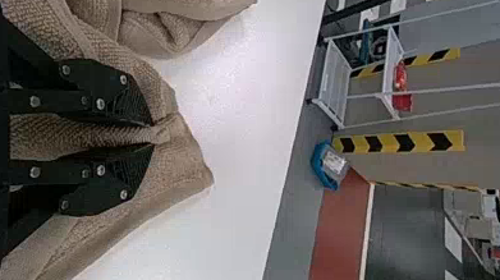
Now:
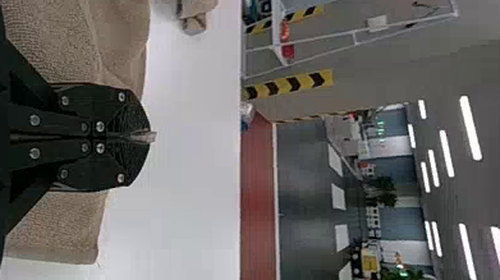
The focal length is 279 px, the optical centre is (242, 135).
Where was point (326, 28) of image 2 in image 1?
[462, 78]
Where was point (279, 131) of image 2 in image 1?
[377, 193]
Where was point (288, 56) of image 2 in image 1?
[401, 108]
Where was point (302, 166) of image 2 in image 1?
[404, 241]
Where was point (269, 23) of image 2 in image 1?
[380, 67]
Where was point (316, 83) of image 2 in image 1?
[438, 146]
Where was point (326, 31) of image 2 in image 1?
[461, 81]
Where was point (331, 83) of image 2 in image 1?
[462, 149]
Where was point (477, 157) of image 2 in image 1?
out of view
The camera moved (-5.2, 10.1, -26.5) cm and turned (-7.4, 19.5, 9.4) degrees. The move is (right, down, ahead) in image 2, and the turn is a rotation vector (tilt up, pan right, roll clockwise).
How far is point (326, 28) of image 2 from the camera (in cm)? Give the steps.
Match in image 1: (462, 78)
Lens distortion: small
Without the rotation = (462, 78) rotated by (7.4, -19.5, -9.4) degrees = (330, 29)
Parallax in x = 330 − 326 = 4 px, too small to triangulate
Depth ≈ 223.5 cm
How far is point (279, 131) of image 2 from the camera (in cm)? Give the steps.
Match in image 1: (377, 193)
Lens distortion: small
Without the rotation = (377, 193) rotated by (7.4, -19.5, -9.4) degrees = (276, 139)
Parallax in y = 139 − 131 = 8 px, too small to triangulate
Depth ≈ 347.5 cm
